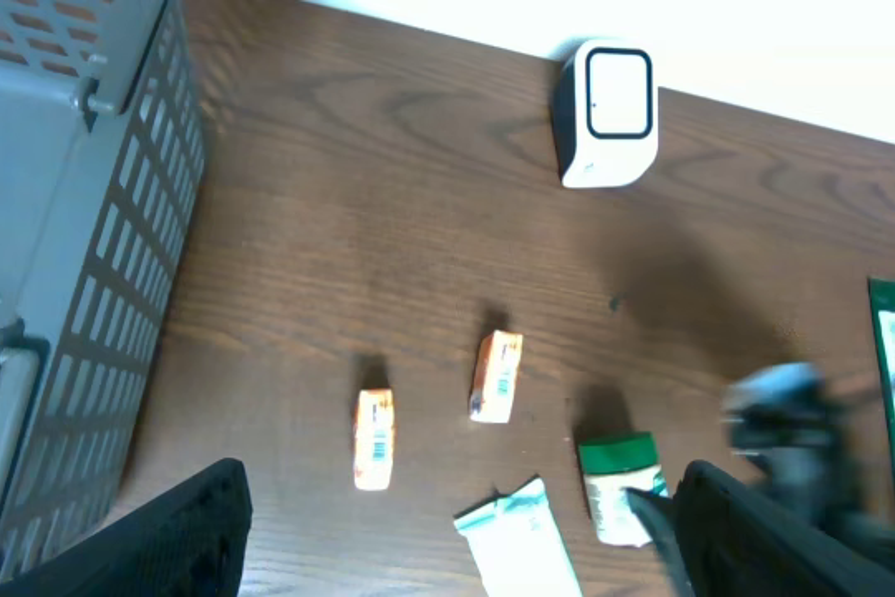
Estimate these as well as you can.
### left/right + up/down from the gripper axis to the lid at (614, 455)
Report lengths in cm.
Shift 13.1 centimetres to the right and 24.3 centimetres down.

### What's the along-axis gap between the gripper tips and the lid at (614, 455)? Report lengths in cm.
27.6 centimetres ahead.

